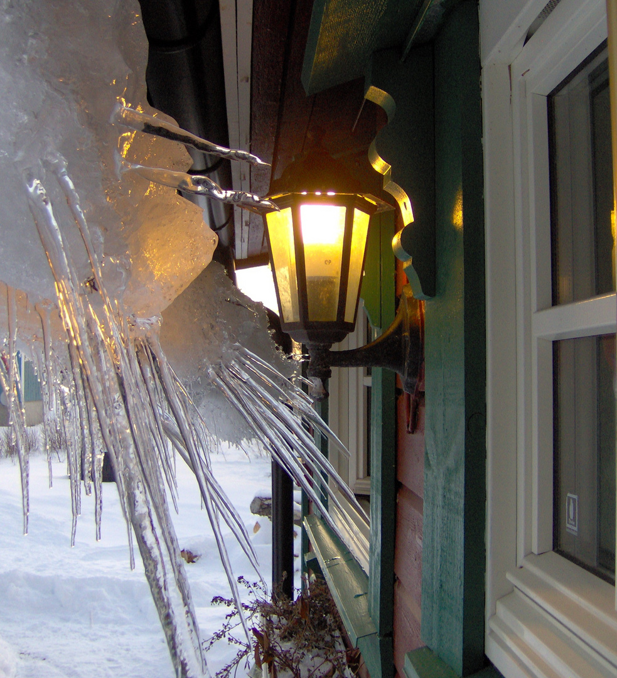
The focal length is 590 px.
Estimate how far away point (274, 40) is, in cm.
89.9
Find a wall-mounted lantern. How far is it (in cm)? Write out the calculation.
Pixel: (329, 269)
Endpoints: (296, 161), (359, 365)
Span in pixels = sqrt((359 - 296)**2 + (365 - 161)**2) = 214 px
Physical span ~ 31.1 cm
Depth = focal length * physical span / span in pixels = 590 * 31.1 / 214 = 85.7 cm
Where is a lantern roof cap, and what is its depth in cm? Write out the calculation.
Pixel: (316, 175)
Endpoints: (273, 179), (360, 182)
Span in pixels = sqrt((360 - 273)**2 + (182 - 179)**2) = 87 px
Physical span ~ 12.9 cm
Depth = focal length * physical span / span in pixels = 590 * 12.9 / 87 = 87.5 cm
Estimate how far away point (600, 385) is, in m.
0.62
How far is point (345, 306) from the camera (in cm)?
85.8
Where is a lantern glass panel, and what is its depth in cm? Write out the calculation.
Pixel: (322, 257)
Endpoints: (322, 204), (322, 320)
Span in pixels = 320 - 204 = 116 px
Physical span ~ 16.7 cm
Depth = focal length * physical span / span in pixels = 590 * 16.7 / 116 = 84.9 cm
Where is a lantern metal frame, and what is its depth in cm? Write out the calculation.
Pixel: (324, 334)
Endpoints: (302, 157), (403, 389)
Span in pixels = sqrt((403 - 302)**2 + (389 - 157)**2) = 253 px
Physical span ~ 37.9 cm
Depth = focal length * physical span / span in pixels = 590 * 37.9 / 253 = 88.4 cm
